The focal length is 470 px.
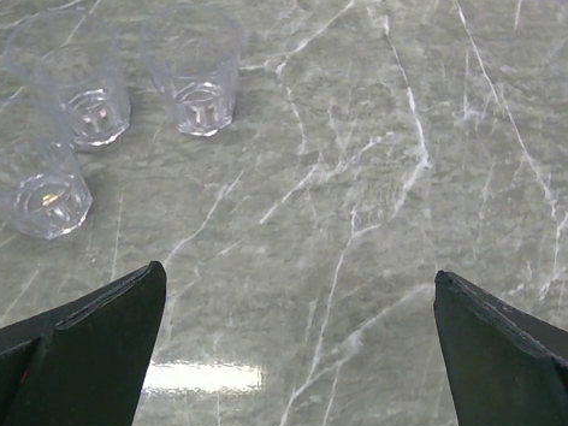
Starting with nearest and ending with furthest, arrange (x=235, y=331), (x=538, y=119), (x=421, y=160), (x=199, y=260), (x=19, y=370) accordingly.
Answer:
1. (x=19, y=370)
2. (x=235, y=331)
3. (x=199, y=260)
4. (x=421, y=160)
5. (x=538, y=119)

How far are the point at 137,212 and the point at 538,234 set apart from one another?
371mm

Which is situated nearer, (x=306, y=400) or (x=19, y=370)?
(x=19, y=370)

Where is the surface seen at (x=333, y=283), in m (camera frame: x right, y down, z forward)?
(0.043, 0.060, 0.401)

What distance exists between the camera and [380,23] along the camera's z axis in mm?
547

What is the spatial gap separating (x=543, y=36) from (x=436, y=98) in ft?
0.61

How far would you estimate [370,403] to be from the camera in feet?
1.17

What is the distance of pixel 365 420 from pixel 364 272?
0.12 metres

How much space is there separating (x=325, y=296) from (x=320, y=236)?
0.06 meters

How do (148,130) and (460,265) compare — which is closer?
(460,265)

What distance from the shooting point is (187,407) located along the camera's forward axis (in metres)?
0.35

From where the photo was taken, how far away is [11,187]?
422mm

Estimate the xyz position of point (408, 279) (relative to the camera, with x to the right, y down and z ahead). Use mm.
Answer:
(109, 59, 405)

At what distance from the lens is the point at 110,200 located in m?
0.43

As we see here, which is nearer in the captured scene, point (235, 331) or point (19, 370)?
point (19, 370)

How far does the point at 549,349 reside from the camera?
8.1 cm

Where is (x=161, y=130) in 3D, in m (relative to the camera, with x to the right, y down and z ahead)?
(-0.117, -0.079, 0.463)

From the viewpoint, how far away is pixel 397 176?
17.82 inches

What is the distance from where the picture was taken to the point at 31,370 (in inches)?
3.31

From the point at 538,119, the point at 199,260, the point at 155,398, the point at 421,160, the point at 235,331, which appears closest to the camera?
the point at 155,398

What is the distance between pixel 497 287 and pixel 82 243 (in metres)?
0.36

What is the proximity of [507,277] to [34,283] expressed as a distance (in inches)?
15.84

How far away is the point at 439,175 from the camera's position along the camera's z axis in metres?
0.46
